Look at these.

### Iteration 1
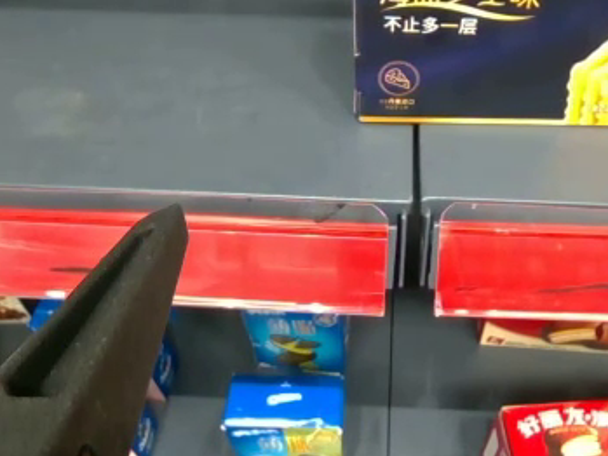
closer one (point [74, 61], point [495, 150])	point [495, 150]
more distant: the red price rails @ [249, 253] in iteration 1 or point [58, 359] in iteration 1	the red price rails @ [249, 253] in iteration 1

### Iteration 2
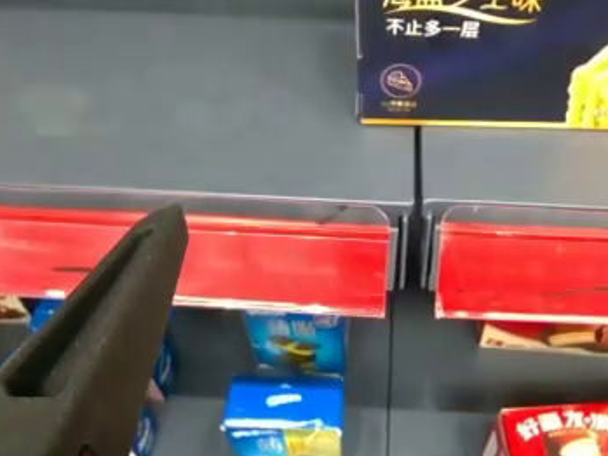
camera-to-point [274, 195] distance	238 millimetres

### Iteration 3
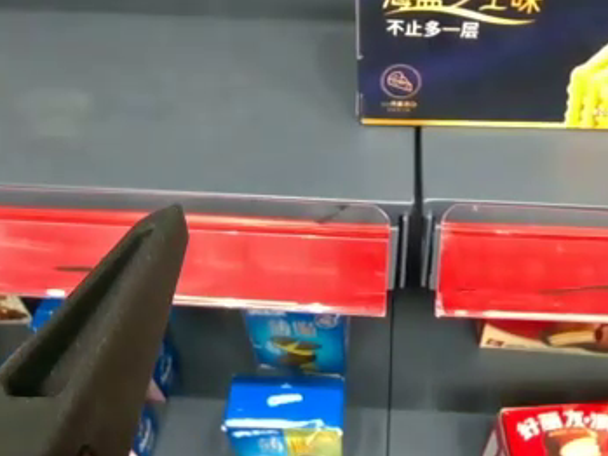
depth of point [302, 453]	494 millimetres
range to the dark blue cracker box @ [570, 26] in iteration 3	214 millimetres

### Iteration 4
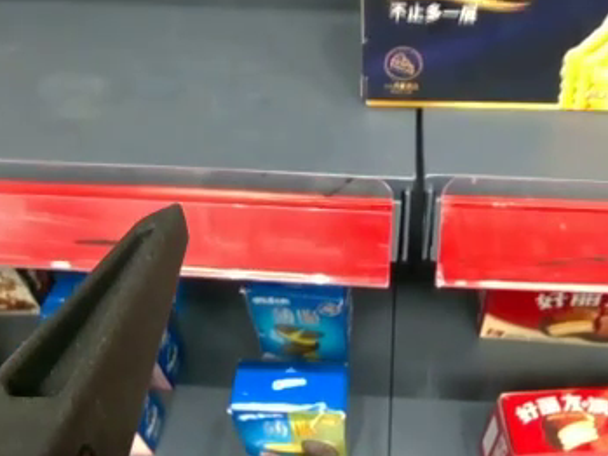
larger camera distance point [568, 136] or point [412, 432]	point [412, 432]

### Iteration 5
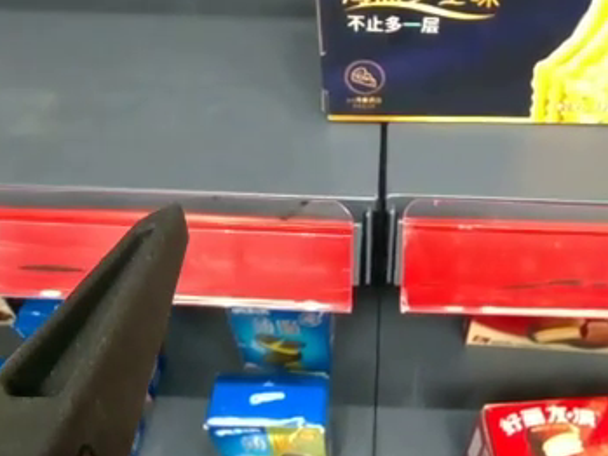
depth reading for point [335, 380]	611 millimetres
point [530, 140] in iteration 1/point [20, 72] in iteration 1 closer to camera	point [530, 140] in iteration 1
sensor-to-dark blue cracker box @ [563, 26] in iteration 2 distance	214 millimetres
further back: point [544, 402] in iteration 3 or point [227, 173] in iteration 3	point [544, 402] in iteration 3
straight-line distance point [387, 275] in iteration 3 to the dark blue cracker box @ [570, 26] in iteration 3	123 millimetres
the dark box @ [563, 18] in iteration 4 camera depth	230 millimetres
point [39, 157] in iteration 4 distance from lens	268 millimetres
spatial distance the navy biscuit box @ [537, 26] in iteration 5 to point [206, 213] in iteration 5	154 millimetres
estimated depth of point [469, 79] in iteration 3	238 millimetres
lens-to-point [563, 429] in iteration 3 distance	450 millimetres
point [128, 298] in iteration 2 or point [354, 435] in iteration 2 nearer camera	point [128, 298] in iteration 2
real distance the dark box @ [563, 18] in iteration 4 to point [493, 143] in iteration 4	59 millimetres
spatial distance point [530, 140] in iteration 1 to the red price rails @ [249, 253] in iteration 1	132 millimetres
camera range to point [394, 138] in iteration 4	259 millimetres
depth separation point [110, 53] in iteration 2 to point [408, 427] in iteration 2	256 millimetres
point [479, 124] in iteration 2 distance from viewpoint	252 millimetres
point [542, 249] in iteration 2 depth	219 millimetres
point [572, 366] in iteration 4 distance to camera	592 millimetres
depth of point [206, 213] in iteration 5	244 millimetres
